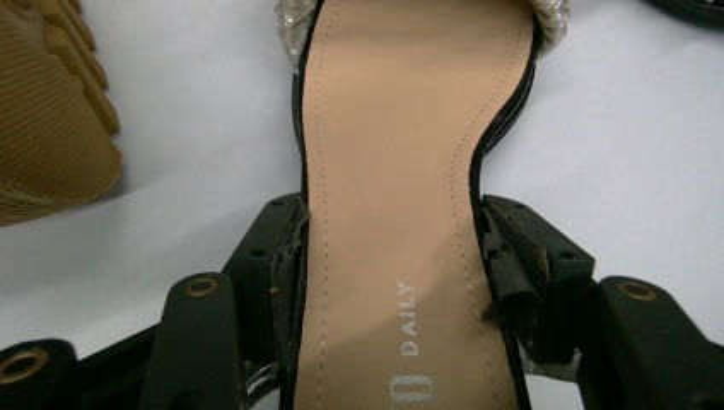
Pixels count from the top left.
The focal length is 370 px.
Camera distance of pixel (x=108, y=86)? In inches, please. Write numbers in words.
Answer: Five inches
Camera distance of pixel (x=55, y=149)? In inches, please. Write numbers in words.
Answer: Four inches
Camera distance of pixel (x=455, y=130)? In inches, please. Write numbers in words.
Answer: Four inches
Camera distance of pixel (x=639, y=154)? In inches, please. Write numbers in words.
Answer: Six inches
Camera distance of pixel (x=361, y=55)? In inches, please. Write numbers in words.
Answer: Five inches
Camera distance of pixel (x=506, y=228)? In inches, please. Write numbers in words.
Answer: Three inches
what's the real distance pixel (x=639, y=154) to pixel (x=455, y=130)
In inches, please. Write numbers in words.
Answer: Four inches
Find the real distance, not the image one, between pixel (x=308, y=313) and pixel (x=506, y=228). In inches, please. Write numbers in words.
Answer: Two inches
